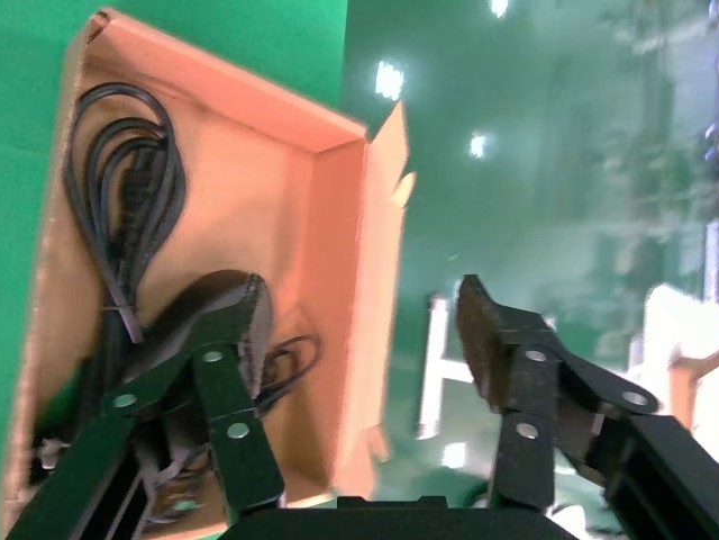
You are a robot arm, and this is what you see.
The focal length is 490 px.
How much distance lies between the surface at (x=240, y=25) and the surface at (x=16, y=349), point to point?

241 millimetres.

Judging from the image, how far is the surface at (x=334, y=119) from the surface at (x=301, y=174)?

54 millimetres.

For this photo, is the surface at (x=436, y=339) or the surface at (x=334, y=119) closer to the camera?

The surface at (x=334, y=119).

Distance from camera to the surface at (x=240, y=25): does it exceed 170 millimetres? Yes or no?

Yes.

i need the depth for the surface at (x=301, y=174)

361 millimetres.

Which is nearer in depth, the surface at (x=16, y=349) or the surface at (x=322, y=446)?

The surface at (x=16, y=349).

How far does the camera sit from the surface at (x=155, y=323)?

272 millimetres.

